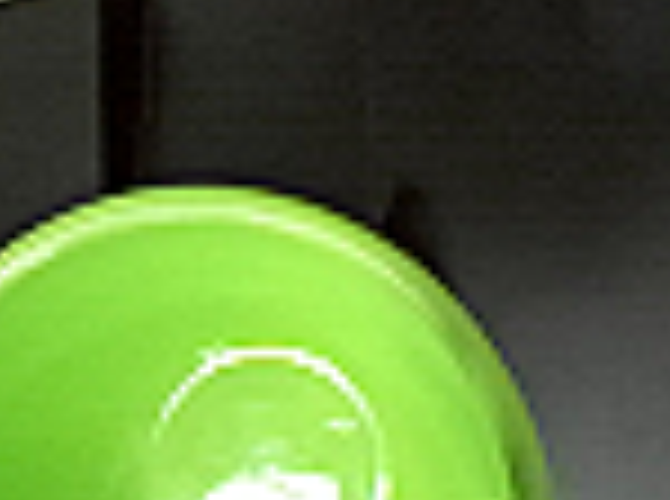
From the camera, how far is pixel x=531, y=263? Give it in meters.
0.403

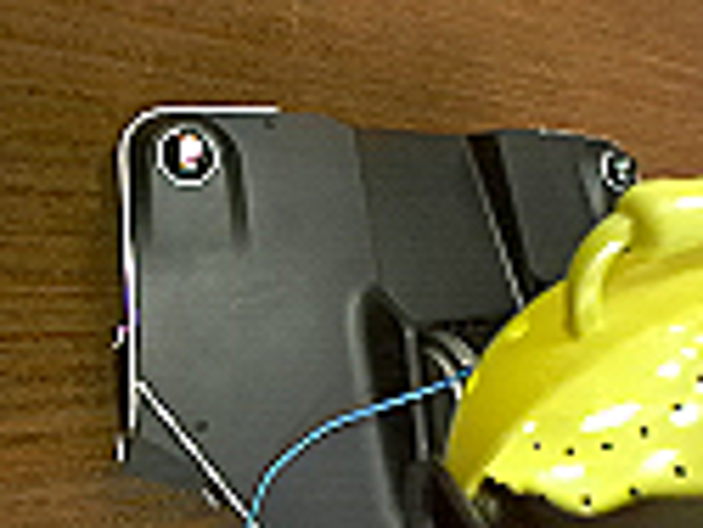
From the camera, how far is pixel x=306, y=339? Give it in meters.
0.461

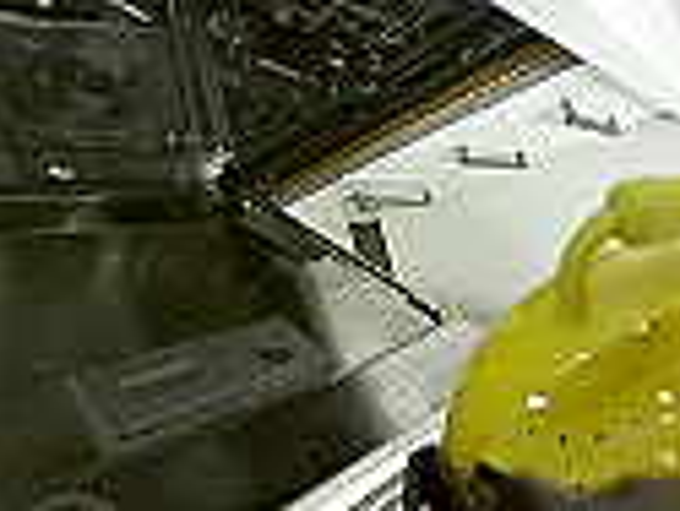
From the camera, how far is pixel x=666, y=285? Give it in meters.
0.106

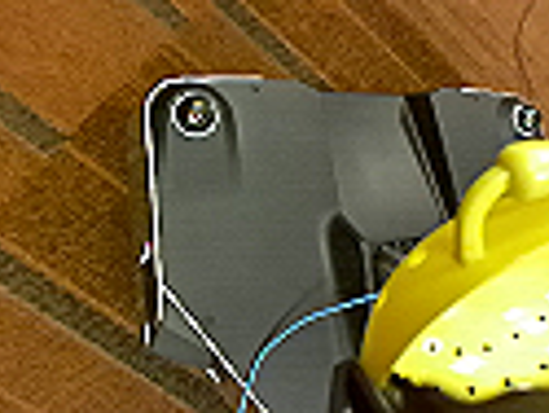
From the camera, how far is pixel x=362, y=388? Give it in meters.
0.124

